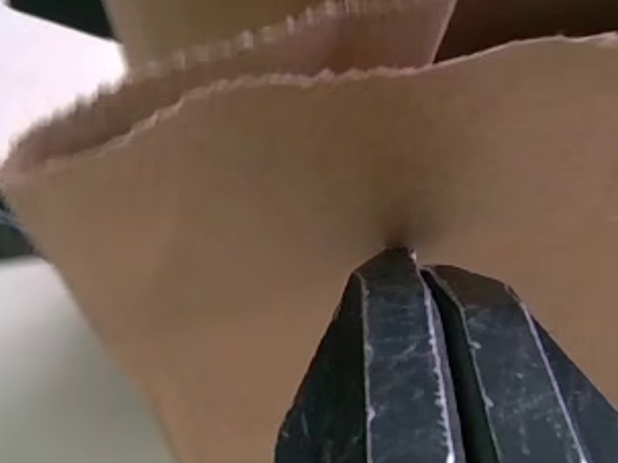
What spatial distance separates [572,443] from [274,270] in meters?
0.047

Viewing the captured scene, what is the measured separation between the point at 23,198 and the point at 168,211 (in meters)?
0.016

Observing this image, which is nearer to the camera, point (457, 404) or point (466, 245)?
point (457, 404)

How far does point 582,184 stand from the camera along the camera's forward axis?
0.096 meters

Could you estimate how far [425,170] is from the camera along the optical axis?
0.301 ft

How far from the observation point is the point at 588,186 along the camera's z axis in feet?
0.315

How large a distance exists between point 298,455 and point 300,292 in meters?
0.040

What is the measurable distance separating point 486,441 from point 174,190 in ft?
0.149

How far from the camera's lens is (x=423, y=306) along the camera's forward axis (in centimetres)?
7.8

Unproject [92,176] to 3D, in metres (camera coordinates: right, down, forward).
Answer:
(-0.023, -0.006, 0.089)

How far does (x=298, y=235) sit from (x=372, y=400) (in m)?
0.035

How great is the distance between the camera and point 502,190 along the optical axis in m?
0.095

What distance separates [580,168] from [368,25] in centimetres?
3.1

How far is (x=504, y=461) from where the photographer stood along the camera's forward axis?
6.0cm

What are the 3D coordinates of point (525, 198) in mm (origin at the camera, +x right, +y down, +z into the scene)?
(27, -4, 96)

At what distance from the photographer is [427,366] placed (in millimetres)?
69

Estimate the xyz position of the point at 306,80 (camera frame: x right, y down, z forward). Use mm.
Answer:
(0, -16, 83)

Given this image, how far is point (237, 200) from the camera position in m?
0.092

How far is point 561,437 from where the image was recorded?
0.063m
